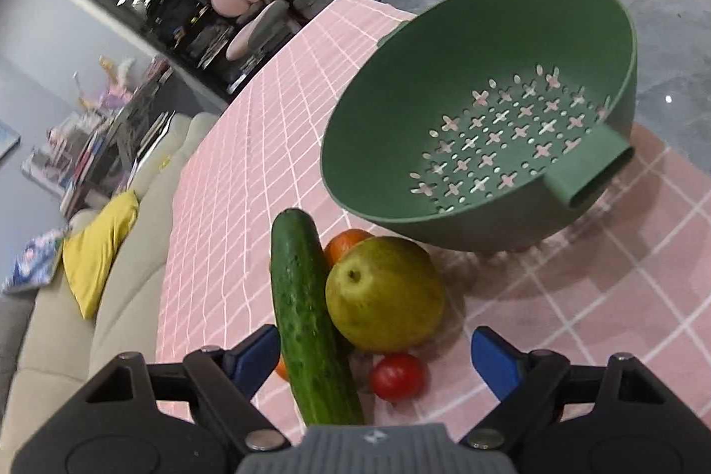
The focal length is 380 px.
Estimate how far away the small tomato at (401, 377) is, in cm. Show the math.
Actual span ≈ 3.6 cm
Edges: (368, 384), (428, 372)
Apparent span = √((428 - 368)² + (384 - 372)²) = 61 px
Distance = focal length × actual span / apparent span = 380 × 3.6 / 61 = 22.4 cm
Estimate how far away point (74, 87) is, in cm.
210.6
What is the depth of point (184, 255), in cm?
63.0
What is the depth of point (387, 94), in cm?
28.3
